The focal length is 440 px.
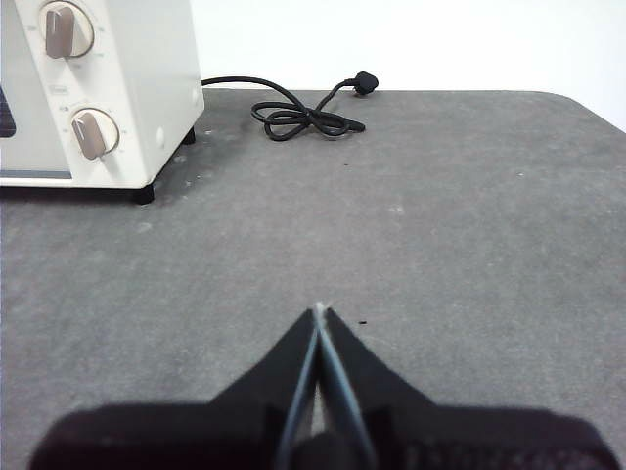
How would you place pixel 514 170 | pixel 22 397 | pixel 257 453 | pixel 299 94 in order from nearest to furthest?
pixel 257 453 < pixel 22 397 < pixel 514 170 < pixel 299 94

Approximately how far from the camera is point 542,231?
387 millimetres

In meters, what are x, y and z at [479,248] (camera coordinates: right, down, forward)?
(0.131, 0.012, 0.366)

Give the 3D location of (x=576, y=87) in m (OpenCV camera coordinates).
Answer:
(0.419, -0.239, 0.727)

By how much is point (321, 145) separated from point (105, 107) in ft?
0.86

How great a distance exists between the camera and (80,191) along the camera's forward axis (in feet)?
1.42

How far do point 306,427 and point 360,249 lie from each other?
263mm

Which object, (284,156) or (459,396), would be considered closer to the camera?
(459,396)

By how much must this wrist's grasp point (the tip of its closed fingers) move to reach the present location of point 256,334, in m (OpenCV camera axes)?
(-0.041, 0.039, 0.149)

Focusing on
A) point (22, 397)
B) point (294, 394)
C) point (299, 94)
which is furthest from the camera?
point (299, 94)

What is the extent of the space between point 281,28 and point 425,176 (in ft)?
1.25

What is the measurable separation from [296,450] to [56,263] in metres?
0.32

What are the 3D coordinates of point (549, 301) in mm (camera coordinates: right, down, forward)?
(161, 48, 313)

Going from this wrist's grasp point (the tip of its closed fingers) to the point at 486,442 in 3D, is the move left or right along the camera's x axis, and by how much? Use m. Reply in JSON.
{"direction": "right", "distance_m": 0.020}

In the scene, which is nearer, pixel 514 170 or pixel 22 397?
pixel 22 397

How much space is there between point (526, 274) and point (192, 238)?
0.27 meters

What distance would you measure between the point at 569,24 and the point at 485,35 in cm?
12.5

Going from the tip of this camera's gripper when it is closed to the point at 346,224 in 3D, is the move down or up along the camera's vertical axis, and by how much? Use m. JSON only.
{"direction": "up", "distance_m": 0.034}

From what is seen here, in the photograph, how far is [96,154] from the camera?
0.35 m

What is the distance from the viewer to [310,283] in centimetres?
32.5

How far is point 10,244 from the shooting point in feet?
1.17

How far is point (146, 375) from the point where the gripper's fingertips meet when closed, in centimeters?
16.7

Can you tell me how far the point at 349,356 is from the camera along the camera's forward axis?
0.10 meters

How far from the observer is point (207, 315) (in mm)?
295

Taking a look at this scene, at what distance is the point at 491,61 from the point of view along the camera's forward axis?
0.71 metres

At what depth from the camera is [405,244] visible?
369 millimetres

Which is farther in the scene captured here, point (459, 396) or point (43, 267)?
point (43, 267)
